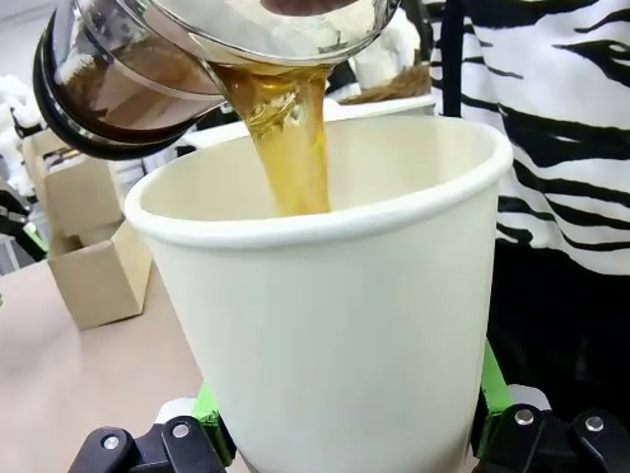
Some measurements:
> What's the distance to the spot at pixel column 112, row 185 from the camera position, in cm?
53.0 centimeters.
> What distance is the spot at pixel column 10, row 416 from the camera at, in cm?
34.7 centimeters.
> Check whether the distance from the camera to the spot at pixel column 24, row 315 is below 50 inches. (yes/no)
Yes.
